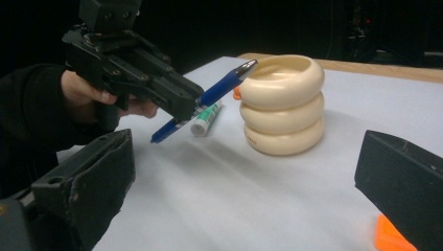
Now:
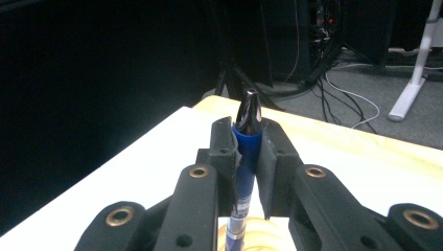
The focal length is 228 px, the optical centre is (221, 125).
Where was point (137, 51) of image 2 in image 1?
[182, 29]
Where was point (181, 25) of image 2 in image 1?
[223, 11]
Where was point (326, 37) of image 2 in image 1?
[361, 35]
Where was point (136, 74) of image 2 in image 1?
[179, 49]
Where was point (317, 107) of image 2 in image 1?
hidden
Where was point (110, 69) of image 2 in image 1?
[158, 40]
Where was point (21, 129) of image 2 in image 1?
hidden
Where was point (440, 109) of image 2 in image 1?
out of view
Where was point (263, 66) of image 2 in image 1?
hidden
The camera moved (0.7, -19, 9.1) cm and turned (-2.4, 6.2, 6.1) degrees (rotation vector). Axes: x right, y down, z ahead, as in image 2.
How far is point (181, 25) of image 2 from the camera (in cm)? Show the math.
Match in image 1: (223, 11)
Lens distortion: small
Without the rotation = (223, 11) rotated by (2.4, -6.2, -6.1) degrees = (185, 0)
Disparity in y = 0 − 25 = -25 px
Pixels from centre = 0 − 125 = -125 px
Depth = (focal length × move down − pixels from centre × move ahead) ÷ disparity = (228 × (-19) − (-125) × 9.1) ÷ (-25) = (-4332 − (-1137.5)) ÷ (-25) = -3194.5 ÷ (-25) = 127.8 cm
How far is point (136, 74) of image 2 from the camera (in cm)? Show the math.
Match in image 1: (179, 49)
Lens distortion: small
Without the rotation = (179, 49) rotated by (2.4, -6.2, -6.1) degrees = (143, 42)
Disparity in y = 42 − 74 = -32 px
Pixels from centre = 42 − 125 = -83 px
Depth = (focal length × move down − pixels from centre × move ahead) ÷ disparity = (228 × (-19) − (-83) × 9.1) ÷ (-32) = (-4332 − (-755.3)) ÷ (-32) = -3576.7 ÷ (-32) = 111.8 cm
